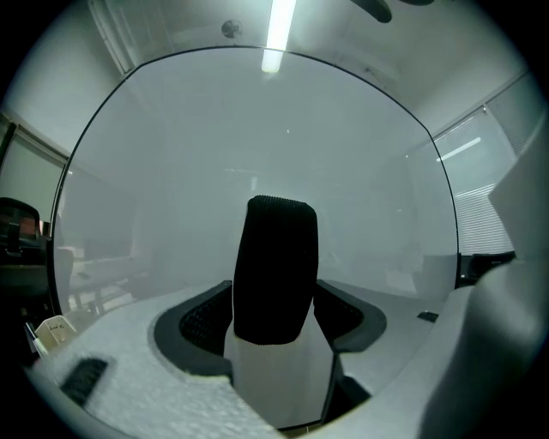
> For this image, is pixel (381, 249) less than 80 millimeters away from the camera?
no
